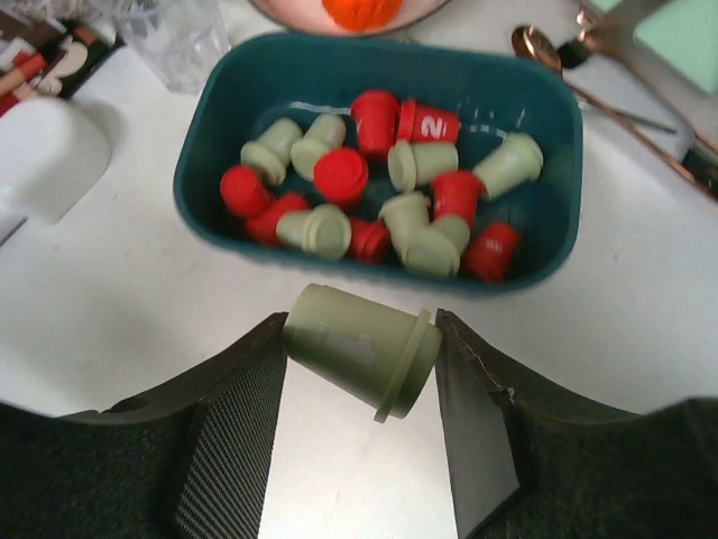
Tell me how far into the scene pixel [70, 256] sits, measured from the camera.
33.0 centimetres
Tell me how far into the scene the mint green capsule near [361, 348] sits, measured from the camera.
12.5 centimetres
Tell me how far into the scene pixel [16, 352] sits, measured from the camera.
30.9 centimetres
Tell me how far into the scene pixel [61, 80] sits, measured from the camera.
36.4 centimetres
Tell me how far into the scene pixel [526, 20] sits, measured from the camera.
36.7 centimetres
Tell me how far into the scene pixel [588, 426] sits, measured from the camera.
4.5 centimetres
